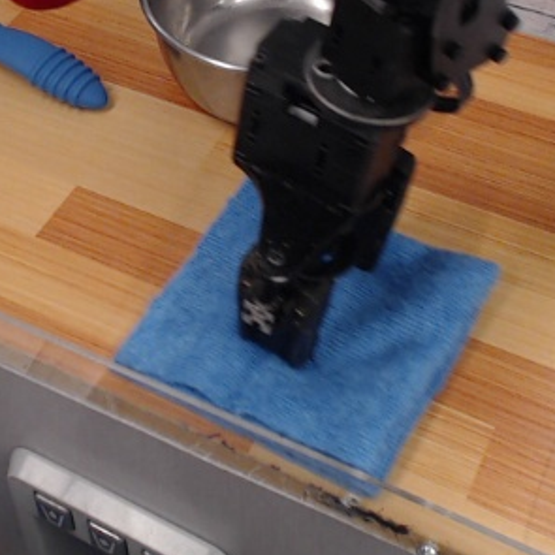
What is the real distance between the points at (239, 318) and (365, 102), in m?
0.094
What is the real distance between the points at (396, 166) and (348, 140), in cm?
6.3
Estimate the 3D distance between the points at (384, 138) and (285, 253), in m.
0.046
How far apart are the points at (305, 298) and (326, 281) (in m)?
0.010
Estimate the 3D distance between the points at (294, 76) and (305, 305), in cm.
7.4
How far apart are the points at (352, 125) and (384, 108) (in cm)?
1.1
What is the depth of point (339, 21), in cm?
33.3
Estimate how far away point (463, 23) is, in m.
0.317
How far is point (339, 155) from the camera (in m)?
0.353
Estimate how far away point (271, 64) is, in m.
0.346
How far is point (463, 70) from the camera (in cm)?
33.3
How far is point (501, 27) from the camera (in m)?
0.332
